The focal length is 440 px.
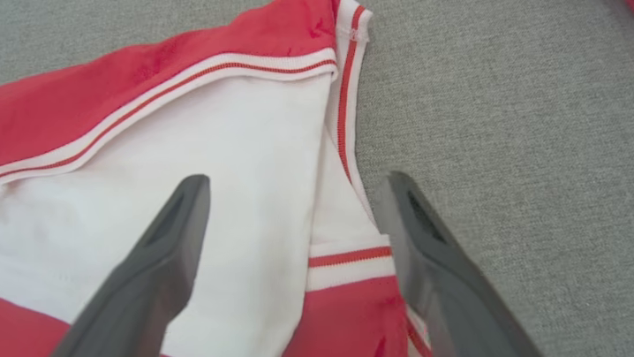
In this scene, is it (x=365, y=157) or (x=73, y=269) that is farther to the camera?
(x=365, y=157)

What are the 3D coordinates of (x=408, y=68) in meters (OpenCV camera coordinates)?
(0.042, -0.051, 0.201)

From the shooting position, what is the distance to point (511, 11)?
206 millimetres

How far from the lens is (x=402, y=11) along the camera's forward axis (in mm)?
216

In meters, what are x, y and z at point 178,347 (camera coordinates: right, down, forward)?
(-0.049, 0.060, 0.154)

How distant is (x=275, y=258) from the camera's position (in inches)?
6.44

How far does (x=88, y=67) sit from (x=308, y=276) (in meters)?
0.14

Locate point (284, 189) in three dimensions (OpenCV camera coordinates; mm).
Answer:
(-13, 4, 169)

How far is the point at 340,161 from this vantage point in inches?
7.03

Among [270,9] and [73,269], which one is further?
[270,9]

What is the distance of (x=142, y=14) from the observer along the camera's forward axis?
25.1 centimetres

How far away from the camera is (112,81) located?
0.636 feet

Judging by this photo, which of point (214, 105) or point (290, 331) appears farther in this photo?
point (214, 105)

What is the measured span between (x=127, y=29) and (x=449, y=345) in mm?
246

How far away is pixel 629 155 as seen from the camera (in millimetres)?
171

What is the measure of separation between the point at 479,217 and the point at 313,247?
66 mm

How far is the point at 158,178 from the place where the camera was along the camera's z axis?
17.5 cm

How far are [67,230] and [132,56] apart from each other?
0.08 metres

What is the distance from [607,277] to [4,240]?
0.23 m

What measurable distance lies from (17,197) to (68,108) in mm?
47

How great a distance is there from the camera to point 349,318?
0.510 feet
